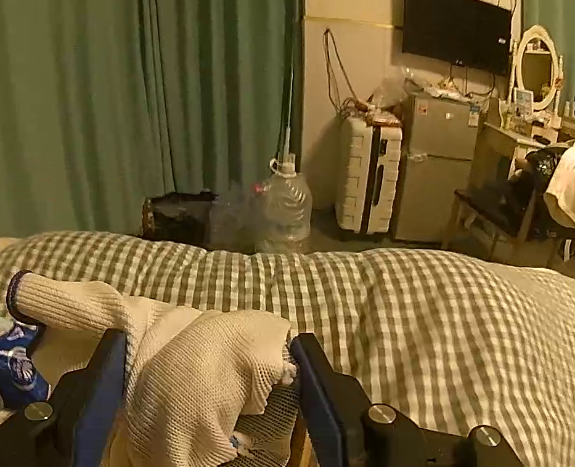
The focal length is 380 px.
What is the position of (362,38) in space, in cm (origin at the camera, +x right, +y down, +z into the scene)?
(47.5, -110.9, 196.3)

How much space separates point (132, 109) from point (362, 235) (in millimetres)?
1446

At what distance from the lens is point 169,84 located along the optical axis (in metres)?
2.084

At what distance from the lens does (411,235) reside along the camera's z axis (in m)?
2.056

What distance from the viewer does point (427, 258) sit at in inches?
20.02

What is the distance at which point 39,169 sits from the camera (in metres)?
1.082

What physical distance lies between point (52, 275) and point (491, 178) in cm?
222.2

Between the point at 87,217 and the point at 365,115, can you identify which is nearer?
the point at 87,217

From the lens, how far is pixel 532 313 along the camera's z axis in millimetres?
431

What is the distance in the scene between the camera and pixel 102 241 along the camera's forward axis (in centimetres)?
50.0

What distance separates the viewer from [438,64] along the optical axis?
1.987 meters

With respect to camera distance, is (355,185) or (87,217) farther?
(355,185)

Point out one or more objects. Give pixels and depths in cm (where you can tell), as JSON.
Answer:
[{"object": "tissue pack", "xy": [20, 373], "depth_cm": 15.1}, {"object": "bundled white knit glove", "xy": [204, 400], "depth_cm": 8.8}, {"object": "grey checked cover", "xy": [458, 320], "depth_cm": 40.6}, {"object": "water jug", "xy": [282, 209]}]

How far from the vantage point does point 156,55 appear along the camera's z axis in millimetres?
1957

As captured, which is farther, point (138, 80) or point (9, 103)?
point (138, 80)

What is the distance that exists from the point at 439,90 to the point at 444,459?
212.5 centimetres

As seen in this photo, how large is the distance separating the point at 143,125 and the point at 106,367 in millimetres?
2174

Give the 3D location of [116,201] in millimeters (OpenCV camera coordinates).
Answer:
(-832, -163, 1718)
